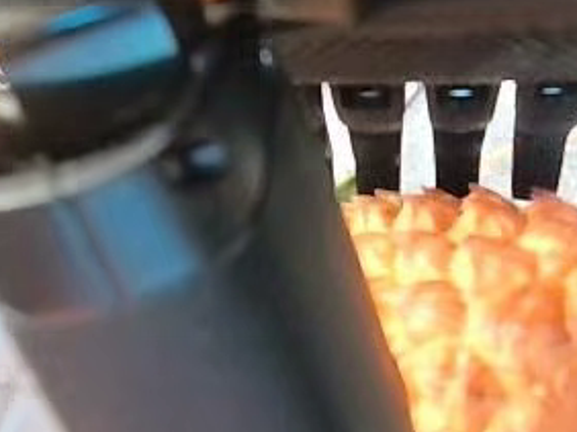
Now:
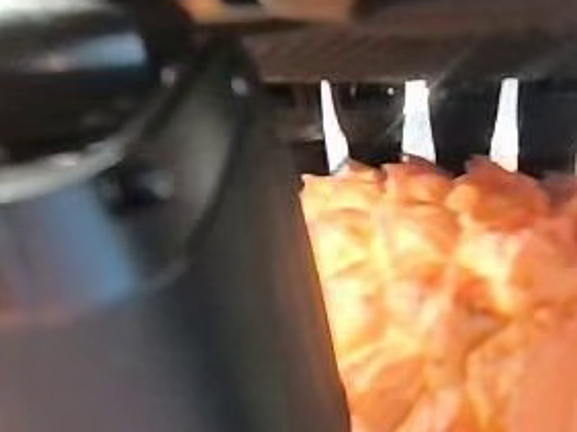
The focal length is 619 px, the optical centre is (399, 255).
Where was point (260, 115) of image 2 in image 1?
on the gripper
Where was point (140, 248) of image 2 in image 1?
moved
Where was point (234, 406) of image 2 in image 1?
on the gripper
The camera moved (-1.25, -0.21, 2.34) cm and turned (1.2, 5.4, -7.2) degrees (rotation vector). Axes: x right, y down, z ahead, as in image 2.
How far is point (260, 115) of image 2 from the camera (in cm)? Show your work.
Match in image 1: it moves with the camera, so can't triangulate
Depth ≈ 5.1 cm
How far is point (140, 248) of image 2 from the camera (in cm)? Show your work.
Match in image 1: it moved, so can't triangulate
Depth ≈ 4.2 cm
